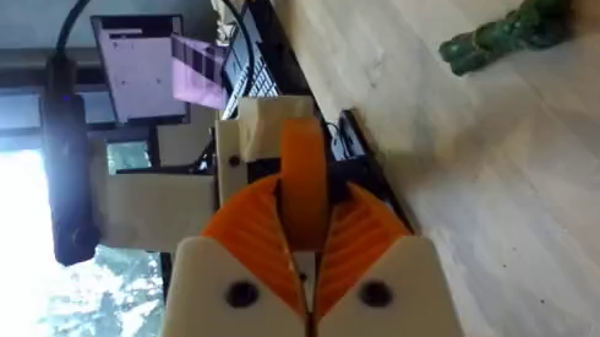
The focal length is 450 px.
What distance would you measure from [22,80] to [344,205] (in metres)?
2.821

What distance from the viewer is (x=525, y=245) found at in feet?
1.028

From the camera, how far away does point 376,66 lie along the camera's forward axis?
1.650 ft

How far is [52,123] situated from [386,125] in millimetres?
321

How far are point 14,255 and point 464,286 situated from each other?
2820 millimetres

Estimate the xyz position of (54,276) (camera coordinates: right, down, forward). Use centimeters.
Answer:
(-141.6, 62.3, 257.2)

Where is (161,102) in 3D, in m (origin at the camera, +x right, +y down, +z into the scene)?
(-0.668, -0.318, 2.161)

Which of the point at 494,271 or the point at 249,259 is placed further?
the point at 494,271

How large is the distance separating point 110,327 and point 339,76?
2.512 meters

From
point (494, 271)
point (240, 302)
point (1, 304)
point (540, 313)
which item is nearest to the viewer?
point (240, 302)

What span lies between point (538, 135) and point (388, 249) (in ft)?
0.630

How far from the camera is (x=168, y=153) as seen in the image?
2601mm

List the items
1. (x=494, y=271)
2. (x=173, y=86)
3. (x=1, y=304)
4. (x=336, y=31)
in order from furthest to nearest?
(x=1, y=304) > (x=173, y=86) > (x=336, y=31) > (x=494, y=271)

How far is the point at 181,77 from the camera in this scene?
6.866 feet

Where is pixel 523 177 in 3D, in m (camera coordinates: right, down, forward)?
(0.155, 0.006, 0.311)

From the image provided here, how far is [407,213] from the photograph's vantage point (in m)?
0.460

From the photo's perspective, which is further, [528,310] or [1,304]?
[1,304]

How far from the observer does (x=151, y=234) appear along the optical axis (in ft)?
1.100

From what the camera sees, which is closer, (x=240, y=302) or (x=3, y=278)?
(x=240, y=302)

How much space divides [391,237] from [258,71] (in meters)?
0.727

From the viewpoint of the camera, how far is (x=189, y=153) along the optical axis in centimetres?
263.0

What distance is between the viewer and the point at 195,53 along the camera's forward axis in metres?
2.040

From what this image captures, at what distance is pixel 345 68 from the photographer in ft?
1.894
